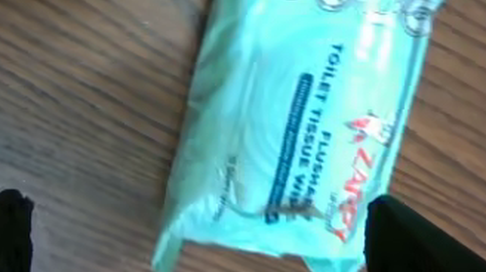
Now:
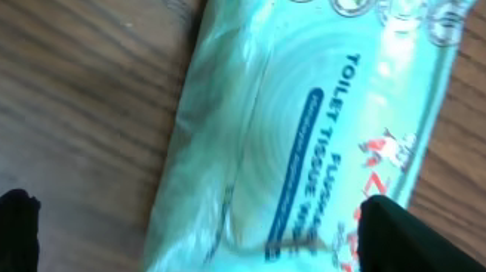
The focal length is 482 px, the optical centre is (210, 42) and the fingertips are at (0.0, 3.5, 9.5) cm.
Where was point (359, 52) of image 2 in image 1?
[342, 42]
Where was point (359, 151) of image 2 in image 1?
[346, 129]
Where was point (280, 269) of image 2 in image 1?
[282, 236]
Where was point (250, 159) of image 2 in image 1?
[250, 132]
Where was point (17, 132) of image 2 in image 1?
[54, 113]
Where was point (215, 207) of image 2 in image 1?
[221, 174]
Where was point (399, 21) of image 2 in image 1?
[376, 15]
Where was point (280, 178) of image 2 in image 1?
[277, 150]
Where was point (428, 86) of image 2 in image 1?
[405, 71]
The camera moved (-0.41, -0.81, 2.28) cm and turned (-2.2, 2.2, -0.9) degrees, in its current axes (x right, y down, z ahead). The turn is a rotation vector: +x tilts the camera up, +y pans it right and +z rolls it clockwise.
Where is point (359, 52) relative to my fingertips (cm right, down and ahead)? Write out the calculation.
In image 1: (342, 42)
Lens distortion: small
Corrected for the turn = (342, 42) rotated by (2.2, -2.2, 0.9) degrees = (323, 25)
Shift in x = 323 - 359 = -36 px
Pixels from centre = 323 - 210 = 113 px
Depth = (focal length * move right - pixels from centre * move ahead) / shift = (482 * (-0.41) - 113 * 2.28) / (-36) = (-197.62 - 257.64) / (-36) = -455.26 / (-36) = 12.6 cm
Right of the camera = (x - centre x) * depth / focal length = (359 - 210) * 12.6 / 482 = 3.9 cm
Down from the camera = (y - centre y) * depth / focal length = (52 - 42) * 12.6 / 482 = 0.3 cm
From the fingertips = (right, down, depth) - fingertips = (3.9, 0.3, 12.6) - (0.0, 3.5, 9.5) = (3.9, -3.2, 3.1) cm
If I closed now, would that point be between the fingertips? no
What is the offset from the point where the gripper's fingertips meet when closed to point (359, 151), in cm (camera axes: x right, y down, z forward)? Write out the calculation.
In image 1: (346, 129)
Lens distortion: small
Corrected for the turn = (346, 129) rotated by (2.2, -2.2, 0.9) degrees = (324, 111)
Shift in y = 111 - 151 = -40 px
Pixels from centre = 111 - 42 = 69 px
Depth = (focal length * move down - pixels from centre * move ahead) / shift = (482 * (-0.81) - 69 * 2.28) / (-40) = (-390.42 - 157.32) / (-40) = -547.74 / (-40) = 13.7 cm
Right of the camera = (x - centre x) * depth / focal length = (359 - 210) * 13.7 / 482 = 4.2 cm
Down from the camera = (y - centre y) * depth / focal length = (151 - 42) * 13.7 / 482 = 3.1 cm
From the fingertips = (right, down, depth) - fingertips = (4.2, 3.1, 13.7) - (0.0, 3.5, 9.5) = (4.2, -0.4, 4.2) cm
If I closed now, would that point be between the fingertips? no
